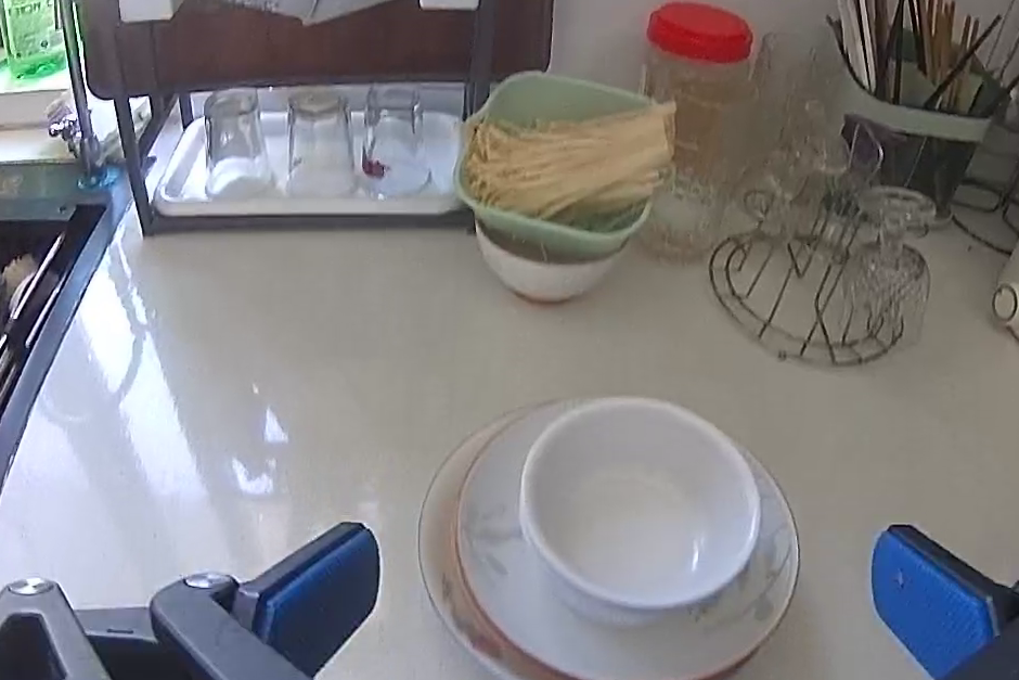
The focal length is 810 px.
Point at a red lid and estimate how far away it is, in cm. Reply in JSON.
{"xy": [685, 28], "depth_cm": 64.6}
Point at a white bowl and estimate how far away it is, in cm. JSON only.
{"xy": [637, 498], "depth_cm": 44.4}
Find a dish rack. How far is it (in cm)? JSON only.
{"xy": [209, 42], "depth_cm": 57.3}
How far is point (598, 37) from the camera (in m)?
0.717
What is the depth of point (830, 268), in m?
0.707
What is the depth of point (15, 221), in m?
0.582
